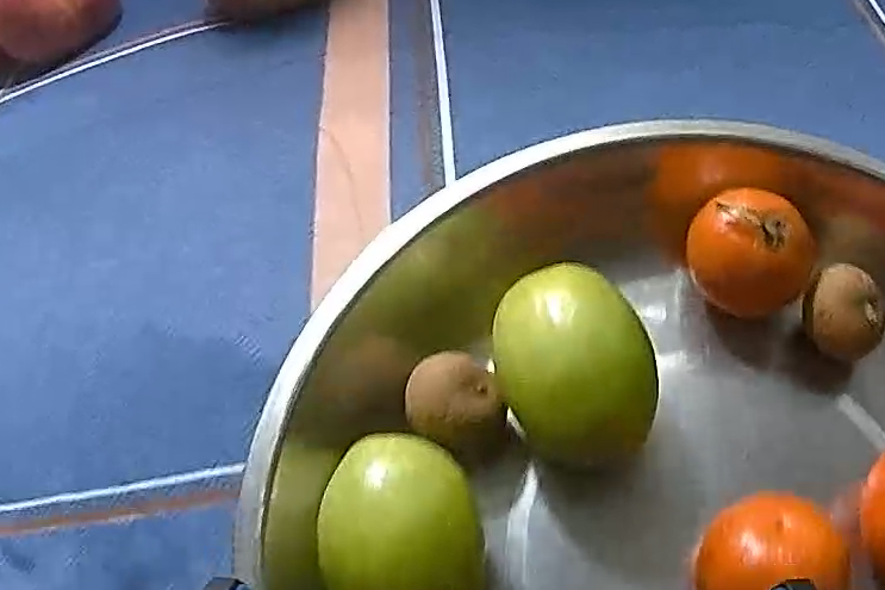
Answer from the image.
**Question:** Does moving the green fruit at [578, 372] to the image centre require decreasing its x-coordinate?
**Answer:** yes

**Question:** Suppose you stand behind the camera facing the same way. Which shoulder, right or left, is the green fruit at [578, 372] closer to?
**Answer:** right

